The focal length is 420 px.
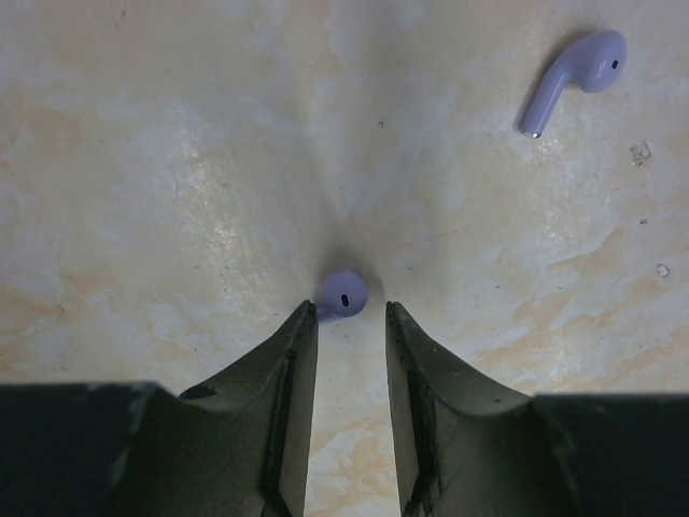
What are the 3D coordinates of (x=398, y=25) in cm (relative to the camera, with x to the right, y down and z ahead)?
(1.4, -6.5, 11.6)

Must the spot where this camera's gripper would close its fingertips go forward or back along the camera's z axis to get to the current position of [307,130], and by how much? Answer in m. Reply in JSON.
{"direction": "back", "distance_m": 0.020}

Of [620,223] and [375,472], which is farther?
[375,472]

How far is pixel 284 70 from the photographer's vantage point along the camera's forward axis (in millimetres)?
122

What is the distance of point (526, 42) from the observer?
0.385 ft

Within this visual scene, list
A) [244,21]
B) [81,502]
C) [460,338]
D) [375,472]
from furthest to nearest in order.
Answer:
[375,472]
[460,338]
[244,21]
[81,502]

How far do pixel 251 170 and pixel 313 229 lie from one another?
28 mm

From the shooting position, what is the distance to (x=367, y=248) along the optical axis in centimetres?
14.7

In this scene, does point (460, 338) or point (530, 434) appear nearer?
point (530, 434)

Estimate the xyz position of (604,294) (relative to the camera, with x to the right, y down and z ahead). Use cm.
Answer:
(9.4, 1.3, 15.5)

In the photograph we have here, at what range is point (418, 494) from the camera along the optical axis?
0.243 feet

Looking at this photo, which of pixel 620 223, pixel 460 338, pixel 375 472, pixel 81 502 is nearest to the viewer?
pixel 81 502

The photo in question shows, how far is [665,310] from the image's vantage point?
6.20 inches

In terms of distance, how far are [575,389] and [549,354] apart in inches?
0.93

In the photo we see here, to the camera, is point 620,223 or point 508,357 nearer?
point 620,223

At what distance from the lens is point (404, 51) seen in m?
0.119

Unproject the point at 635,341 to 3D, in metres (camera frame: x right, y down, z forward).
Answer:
(0.113, 0.033, 0.164)

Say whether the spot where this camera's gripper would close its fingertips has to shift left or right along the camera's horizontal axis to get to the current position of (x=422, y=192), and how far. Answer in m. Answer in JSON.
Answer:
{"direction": "right", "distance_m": 0.023}

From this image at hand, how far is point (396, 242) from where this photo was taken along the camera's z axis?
146 millimetres

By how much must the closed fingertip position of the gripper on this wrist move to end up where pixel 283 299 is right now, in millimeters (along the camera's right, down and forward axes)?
(-26, -4, 8)

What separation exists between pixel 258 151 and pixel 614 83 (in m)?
0.108

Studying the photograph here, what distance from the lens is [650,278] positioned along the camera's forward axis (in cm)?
15.1

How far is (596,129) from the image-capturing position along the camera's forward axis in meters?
0.128

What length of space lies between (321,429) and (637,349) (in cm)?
13.6

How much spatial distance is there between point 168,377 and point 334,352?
7.1 cm

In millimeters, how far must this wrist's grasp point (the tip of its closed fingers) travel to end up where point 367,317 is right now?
13

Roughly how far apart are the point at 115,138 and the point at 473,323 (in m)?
0.139
